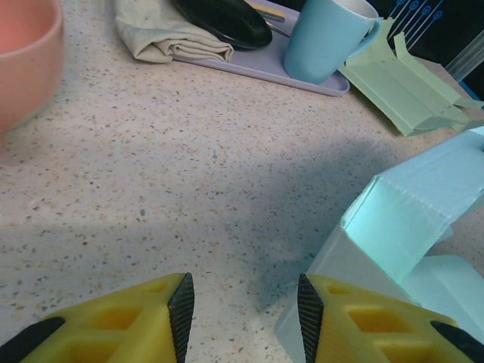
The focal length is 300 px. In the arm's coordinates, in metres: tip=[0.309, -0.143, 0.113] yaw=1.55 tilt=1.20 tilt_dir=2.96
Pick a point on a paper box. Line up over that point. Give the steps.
Paper box: pixel (400, 218)
Going straight down, the gripper lands at: (177, 347)
Offset right in the picture ≈ 0.076 m
Offset up in the picture ≈ 0.043 m
Picture right, in the arm's axes = (cos(yaw), sin(yaw)) = (cos(1.55), sin(1.55)) = (0.021, 1.000)
Picture up, in the arm's axes = (-sin(yaw), cos(yaw)) = (-1.000, 0.021)
Move = offset right × picture right + offset up × picture up = 0.076 × (0.021, 1.000) + 0.043 × (-1.000, 0.021) = (-0.041, 0.077) m
Goal = tip + move = (0.309, -0.143) + (-0.041, 0.077) = (0.268, -0.066) m
Distance to move = √((-0.041)² + 0.077²) = 0.087 m
Lined up before moving (within 0.02 m)? 0.087 ≥ 0.02, so no
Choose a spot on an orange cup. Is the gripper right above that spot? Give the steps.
Orange cup: pixel (23, 60)
Going straight down, the gripper lands at: (177, 347)
Offset right in the picture ≈ -0.116 m
Offset up in the picture ≈ 0.113 m
Picture right, in the arm's axes = (cos(yaw), sin(yaw)) = (cos(1.55), sin(1.55)) = (0.021, 1.000)
Picture up, in the arm's axes = (-sin(yaw), cos(yaw)) = (-1.000, 0.021)
Move = offset right × picture right + offset up × picture up = -0.116 × (0.021, 1.000) + 0.113 × (-1.000, 0.021) = (-0.115, -0.114) m
Goal = tip + move = (0.309, -0.143) + (-0.115, -0.114) = (0.194, -0.257) m
Distance to move = √((-0.115)² + (-0.114)²) = 0.162 m
Lined up (within 0.02 m)? 0.162 ≥ 0.02, so no
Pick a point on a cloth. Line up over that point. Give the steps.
Cloth: pixel (162, 33)
Going straight down, the gripper lands at: (177, 347)
Offset right in the picture ≈ -0.065 m
Offset up in the picture ≈ 0.254 m
Picture right, in the arm's axes = (cos(yaw), sin(yaw)) = (cos(1.55), sin(1.55)) = (0.021, 1.000)
Picture up, in the arm's axes = (-sin(yaw), cos(yaw)) = (-1.000, 0.021)
Move = offset right × picture right + offset up × picture up = -0.065 × (0.021, 1.000) + 0.254 × (-1.000, 0.021) = (-0.255, -0.060) m
Goal = tip + move = (0.309, -0.143) + (-0.255, -0.060) = (0.054, -0.203) m
Distance to move = √((-0.255)² + (-0.060)²) = 0.262 m
Lined up before moving (within 0.02 m)? 0.262 ≥ 0.02, so no
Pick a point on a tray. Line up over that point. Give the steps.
Tray: pixel (257, 66)
Going straight down, the gripper lands at: (177, 347)
Offset right in the picture ≈ 0.049 m
Offset up in the picture ≈ 0.320 m
Picture right, in the arm's axes = (cos(yaw), sin(yaw)) = (cos(1.55), sin(1.55)) = (0.021, 1.000)
Picture up, in the arm's axes = (-sin(yaw), cos(yaw)) = (-1.000, 0.021)
Move = offset right × picture right + offset up × picture up = 0.049 × (0.021, 1.000) + 0.320 × (-1.000, 0.021) = (-0.319, 0.056) m
Goal = tip + move = (0.309, -0.143) + (-0.319, 0.056) = (-0.010, -0.087) m
Distance to move = √((-0.319)² + 0.056²) = 0.324 m
Lined up before moving (within 0.02 m)? 0.324 ≥ 0.02, so no
